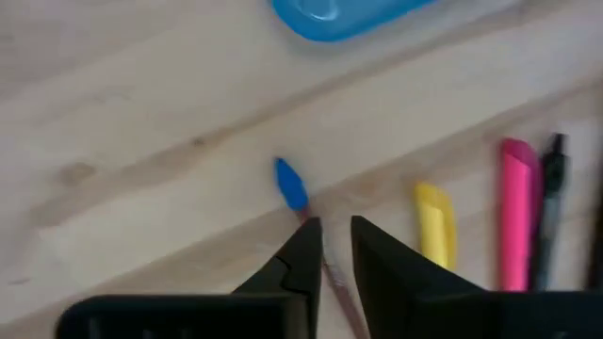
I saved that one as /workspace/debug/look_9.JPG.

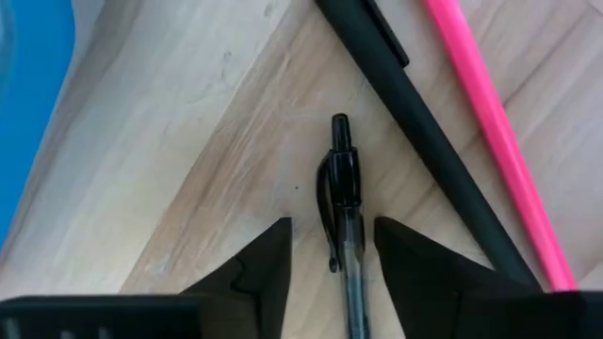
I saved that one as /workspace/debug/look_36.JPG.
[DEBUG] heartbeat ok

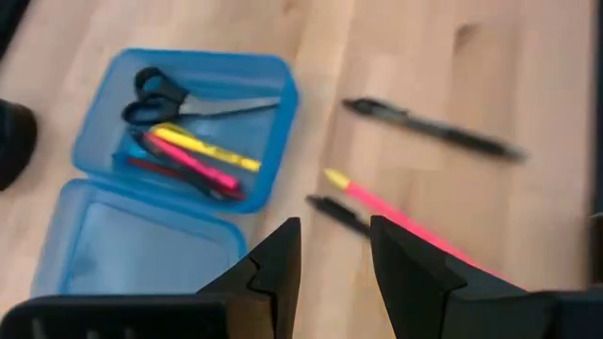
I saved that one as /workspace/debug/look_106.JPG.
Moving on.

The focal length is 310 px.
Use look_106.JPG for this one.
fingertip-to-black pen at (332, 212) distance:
12.7cm.
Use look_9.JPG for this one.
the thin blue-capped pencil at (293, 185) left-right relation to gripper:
Left.
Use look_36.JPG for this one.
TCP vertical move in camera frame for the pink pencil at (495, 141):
Up.
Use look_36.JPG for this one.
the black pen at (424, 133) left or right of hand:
Right.
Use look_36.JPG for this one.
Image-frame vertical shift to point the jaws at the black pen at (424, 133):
Up.
